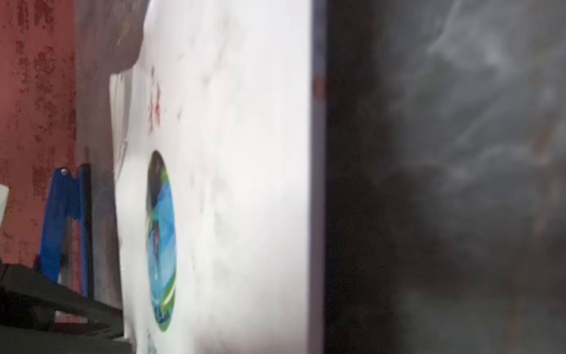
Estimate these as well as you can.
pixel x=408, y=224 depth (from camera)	79mm.
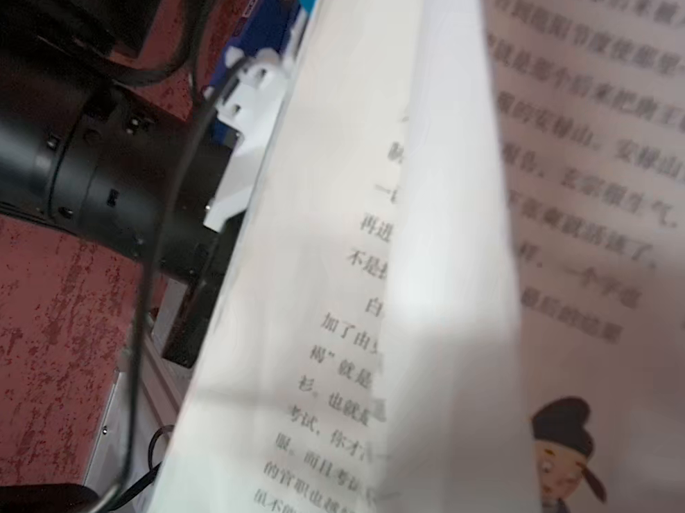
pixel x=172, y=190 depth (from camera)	170mm.
